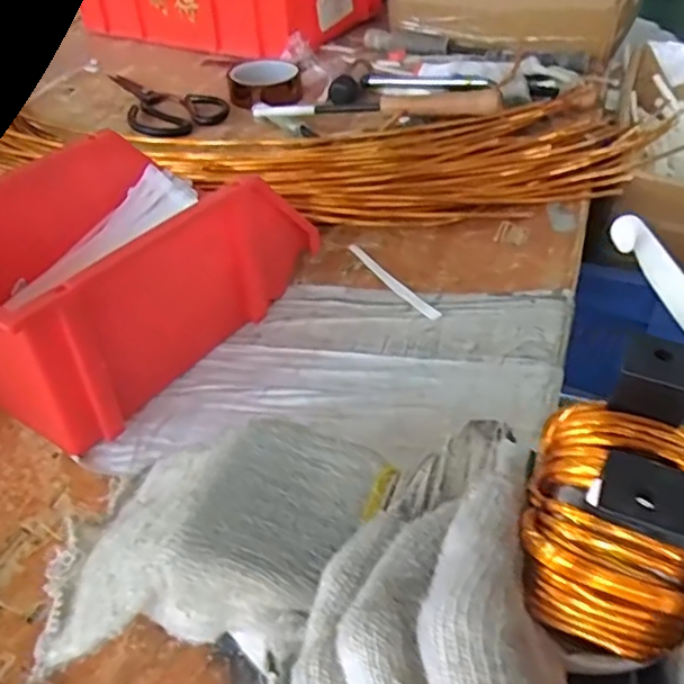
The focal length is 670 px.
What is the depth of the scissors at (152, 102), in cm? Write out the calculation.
Opposite edges: (109, 78), (229, 105)
Real span across the view ≈ 15.6 cm
Apparent span = √((229 - 109)² + (105 - 78)²) = 123 px
Depth = focal length · real span / apparent span = 670 · 15.6 / 123 = 85.0 cm
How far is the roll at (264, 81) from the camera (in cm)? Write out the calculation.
Opposite edges: (228, 87), (301, 78)
Real span across the view ≈ 9.2 cm
Apparent span = √((301 - 228)² + (87 - 78)²) = 74 px
Depth = focal length · real span / apparent span = 670 · 9.2 / 74 = 83.3 cm
